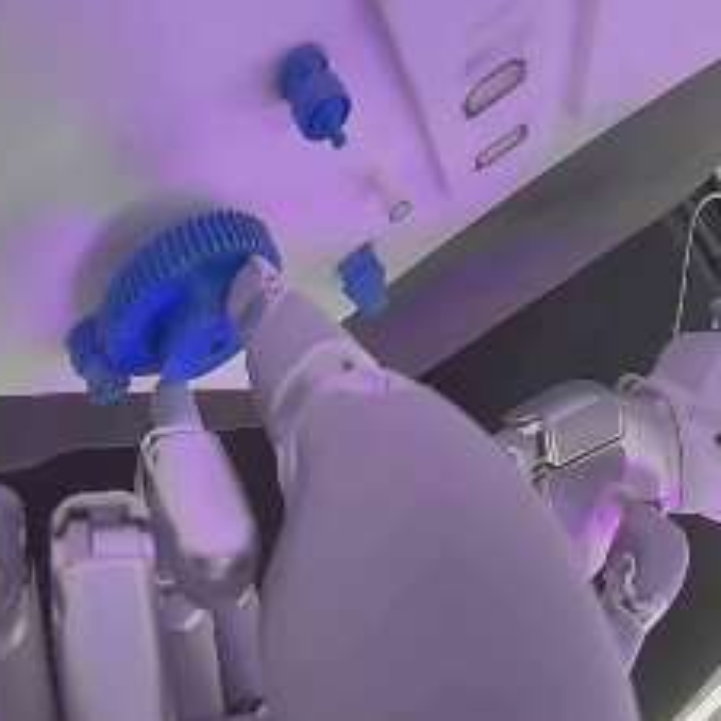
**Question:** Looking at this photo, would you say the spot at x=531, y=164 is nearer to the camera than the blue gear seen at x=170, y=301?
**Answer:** no

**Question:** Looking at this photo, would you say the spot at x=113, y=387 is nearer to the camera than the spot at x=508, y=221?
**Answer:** yes

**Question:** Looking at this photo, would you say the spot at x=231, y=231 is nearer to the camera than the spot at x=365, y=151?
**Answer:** yes

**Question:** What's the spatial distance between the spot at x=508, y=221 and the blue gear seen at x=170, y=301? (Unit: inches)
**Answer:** 9.1 inches

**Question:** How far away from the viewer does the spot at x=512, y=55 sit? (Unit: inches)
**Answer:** 5.1 inches

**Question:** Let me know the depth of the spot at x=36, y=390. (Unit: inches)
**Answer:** 5.6 inches

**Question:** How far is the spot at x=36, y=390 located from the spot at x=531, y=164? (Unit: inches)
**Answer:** 9.7 inches

